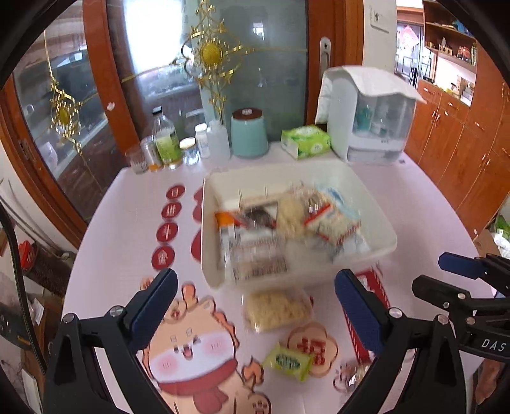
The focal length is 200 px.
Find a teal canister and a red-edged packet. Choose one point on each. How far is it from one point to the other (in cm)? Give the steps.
Teal canister: at (249, 133), depth ~ 51.9 cm
Red-edged packet: at (331, 223), depth ~ 31.3 cm
Gap in the image plane ~ 28.3 cm
Depth gap = 51.9 - 31.3 = 20.6 cm
Total distance = sqrt(gap in the image plane**2 + depth gap**2) = sqrt(28.3**2 + 20.6**2) = 35.0 cm
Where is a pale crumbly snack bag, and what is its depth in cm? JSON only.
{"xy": [277, 307], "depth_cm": 26.9}
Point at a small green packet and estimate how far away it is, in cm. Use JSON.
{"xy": [288, 361], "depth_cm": 22.3}
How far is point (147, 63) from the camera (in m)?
0.393
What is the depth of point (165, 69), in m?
0.426
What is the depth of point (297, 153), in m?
0.543
